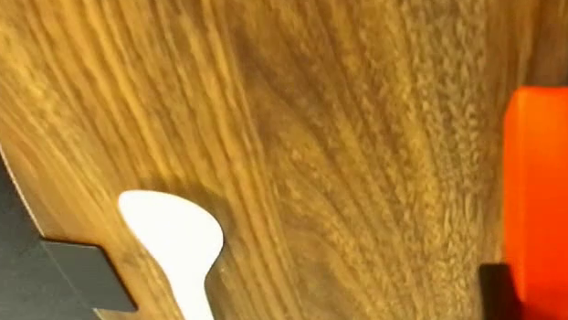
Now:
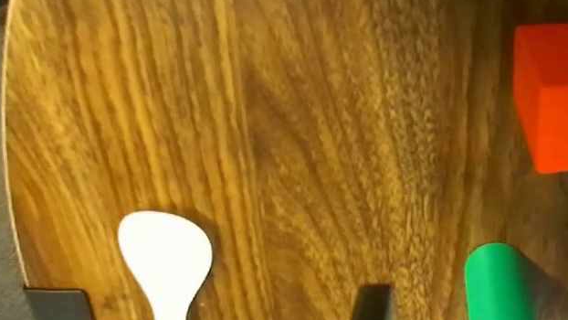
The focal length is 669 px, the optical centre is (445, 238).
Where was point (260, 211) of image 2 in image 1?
[274, 193]
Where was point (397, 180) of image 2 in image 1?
[433, 177]
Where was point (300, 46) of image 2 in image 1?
[304, 20]
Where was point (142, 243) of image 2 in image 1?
[145, 218]
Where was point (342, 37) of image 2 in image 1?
[357, 13]
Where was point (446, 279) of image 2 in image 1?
hidden
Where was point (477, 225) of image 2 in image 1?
hidden
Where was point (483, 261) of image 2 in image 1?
hidden
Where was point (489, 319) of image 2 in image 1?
out of view
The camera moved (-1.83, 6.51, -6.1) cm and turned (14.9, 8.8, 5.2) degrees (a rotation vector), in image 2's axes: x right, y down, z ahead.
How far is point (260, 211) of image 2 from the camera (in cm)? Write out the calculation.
In image 1: (274, 193)
Lens distortion: small
Without the rotation = (274, 193) rotated by (-14.9, -8.8, -5.2) degrees = (158, 393)
Disparity in y = 393 - 211 = 182 px
Pixels from centre = 393 - 238 = 155 px
Depth = (focal length · move down - pixels from centre · move ahead) / disparity = (669 · 6.51 - 155 · (-6.1)) / 182 = (4355.19 - (-945.5)) / 182 = 5300.69 / 182 = 29.1 cm
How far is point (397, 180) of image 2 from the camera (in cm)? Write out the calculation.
In image 1: (433, 177)
Lens distortion: small
Without the rotation = (433, 177) rotated by (-14.9, -8.8, -5.2) degrees = (330, 359)
Disparity in y = 359 - 180 = 179 px
Pixels from centre = 359 - 238 = 121 px
Depth = (focal length · move down - pixels from centre · move ahead) / disparity = (669 · 6.51 - 121 · (-6.1)) / 179 = (4355.19 - (-738.1)) / 179 = 5093.29 / 179 = 28.5 cm
